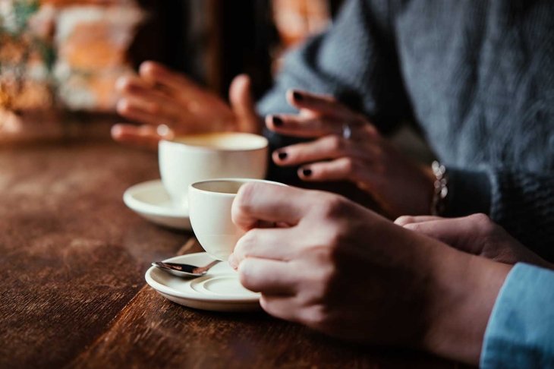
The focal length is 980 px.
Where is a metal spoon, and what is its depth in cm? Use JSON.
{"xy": [184, 269], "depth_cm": 77.1}
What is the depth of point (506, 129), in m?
1.193
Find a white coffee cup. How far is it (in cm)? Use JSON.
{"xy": [209, 159], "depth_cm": 94.2}
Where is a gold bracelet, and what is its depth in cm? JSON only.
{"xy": [439, 189], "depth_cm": 104.2}
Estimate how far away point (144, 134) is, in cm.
119.7
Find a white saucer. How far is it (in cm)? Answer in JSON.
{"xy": [203, 287], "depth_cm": 75.1}
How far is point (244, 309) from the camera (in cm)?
72.0
